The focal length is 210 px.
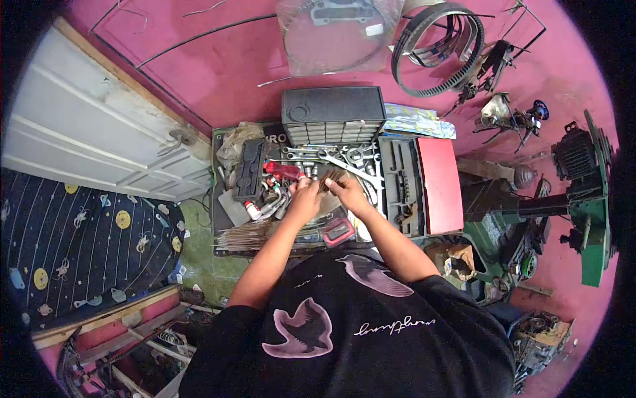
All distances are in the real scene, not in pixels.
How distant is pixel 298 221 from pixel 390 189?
14.74 inches

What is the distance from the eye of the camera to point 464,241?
50.42 inches

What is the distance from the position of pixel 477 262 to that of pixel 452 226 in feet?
2.498

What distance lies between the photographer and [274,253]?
465 mm

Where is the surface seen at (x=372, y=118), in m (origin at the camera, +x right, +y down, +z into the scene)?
(0.171, -0.230, 0.532)

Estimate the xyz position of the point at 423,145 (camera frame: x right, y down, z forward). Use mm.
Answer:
(428, -210, 688)

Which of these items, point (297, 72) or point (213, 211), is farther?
point (213, 211)

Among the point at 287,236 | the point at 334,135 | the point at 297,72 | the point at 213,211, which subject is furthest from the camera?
the point at 213,211

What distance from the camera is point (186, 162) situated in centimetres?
91.0

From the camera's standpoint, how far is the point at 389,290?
317mm

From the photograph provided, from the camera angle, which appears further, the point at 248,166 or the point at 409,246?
the point at 248,166

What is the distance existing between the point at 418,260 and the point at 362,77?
1.794ft

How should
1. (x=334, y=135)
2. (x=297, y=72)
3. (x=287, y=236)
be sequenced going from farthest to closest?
(x=334, y=135) > (x=287, y=236) > (x=297, y=72)

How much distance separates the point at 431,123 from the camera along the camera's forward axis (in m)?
0.653

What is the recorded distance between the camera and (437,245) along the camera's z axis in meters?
1.253

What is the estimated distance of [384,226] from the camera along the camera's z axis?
0.458 meters

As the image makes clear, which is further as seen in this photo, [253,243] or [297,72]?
[253,243]

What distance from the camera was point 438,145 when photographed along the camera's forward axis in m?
0.675

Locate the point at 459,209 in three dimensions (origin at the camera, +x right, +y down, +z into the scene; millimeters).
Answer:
(583, 37, 661)

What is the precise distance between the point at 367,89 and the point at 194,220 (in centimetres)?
155.5

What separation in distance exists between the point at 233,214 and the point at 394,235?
54.0cm

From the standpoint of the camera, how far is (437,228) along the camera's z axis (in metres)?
0.674

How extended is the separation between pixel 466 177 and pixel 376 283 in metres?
1.422
